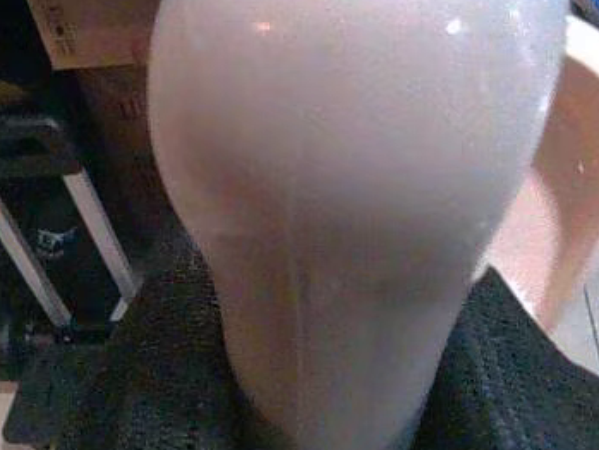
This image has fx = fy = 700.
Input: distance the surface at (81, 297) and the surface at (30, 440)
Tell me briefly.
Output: roughly 20.2 centimeters
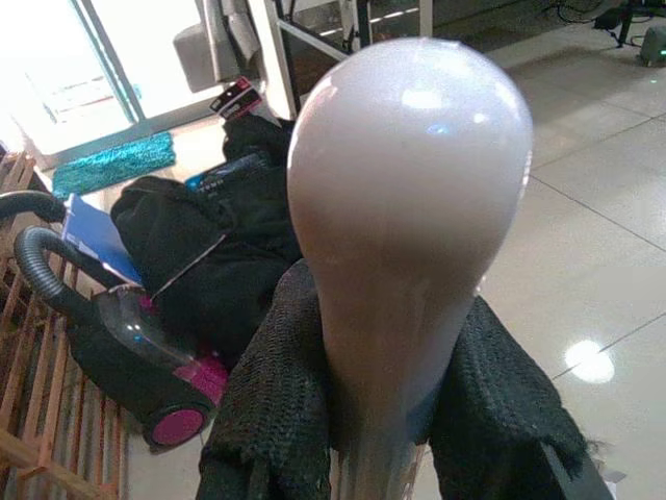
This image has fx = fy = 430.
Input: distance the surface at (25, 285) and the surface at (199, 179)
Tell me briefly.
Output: roughly 46.0 centimeters
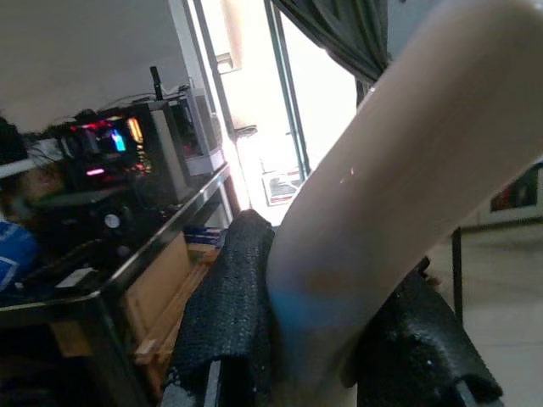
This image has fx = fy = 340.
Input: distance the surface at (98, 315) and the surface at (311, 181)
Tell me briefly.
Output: roughly 95.3 centimeters
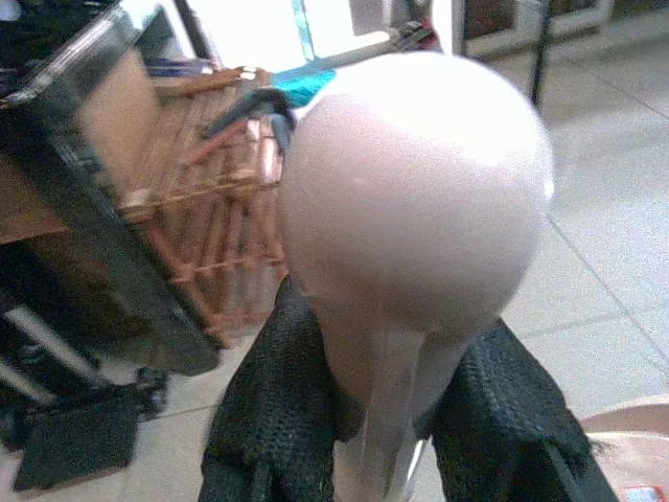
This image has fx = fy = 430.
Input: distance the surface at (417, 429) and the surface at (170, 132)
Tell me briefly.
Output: roughly 99.8 centimeters
